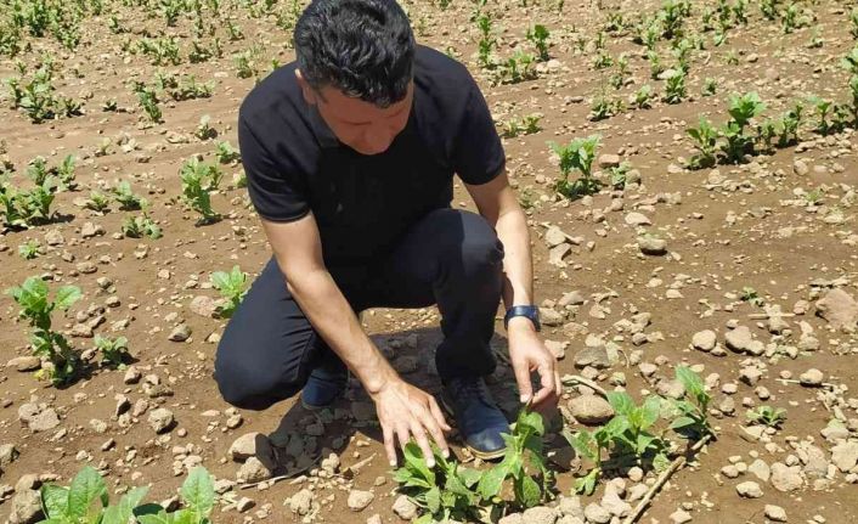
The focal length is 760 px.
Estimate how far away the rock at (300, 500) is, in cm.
294.5
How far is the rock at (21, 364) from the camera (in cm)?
396.1
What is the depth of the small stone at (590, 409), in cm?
319.9
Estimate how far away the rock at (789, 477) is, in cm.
276.8
